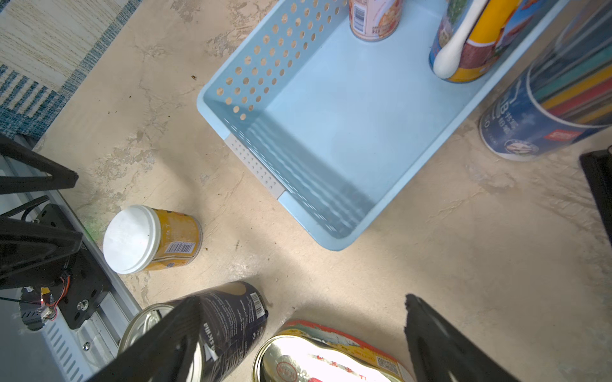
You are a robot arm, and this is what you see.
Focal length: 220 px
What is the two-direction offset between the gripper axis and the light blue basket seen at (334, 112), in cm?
The sideways and vertical offset from the gripper's axis to the light blue basket seen at (334, 112) is 4.0 cm right and 4.8 cm up.
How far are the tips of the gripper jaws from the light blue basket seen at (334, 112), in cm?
The light blue basket lies roughly 23.8 cm from the fingertips.
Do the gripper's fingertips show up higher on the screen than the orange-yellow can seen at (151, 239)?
No.
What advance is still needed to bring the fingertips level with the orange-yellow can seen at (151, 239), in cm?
Only counting the approach direction, the orange-yellow can seen at (151, 239) is forward of the fingertip plane by 11.2 cm.
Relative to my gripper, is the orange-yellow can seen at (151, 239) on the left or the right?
In the photo, the orange-yellow can seen at (151, 239) is found to the left of the gripper.
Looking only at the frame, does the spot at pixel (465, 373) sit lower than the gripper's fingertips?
Yes.
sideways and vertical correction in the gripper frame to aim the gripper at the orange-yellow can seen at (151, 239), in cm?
Aligning the claw with the orange-yellow can seen at (151, 239) in the gripper frame takes 15.6 cm left and 5.3 cm down.
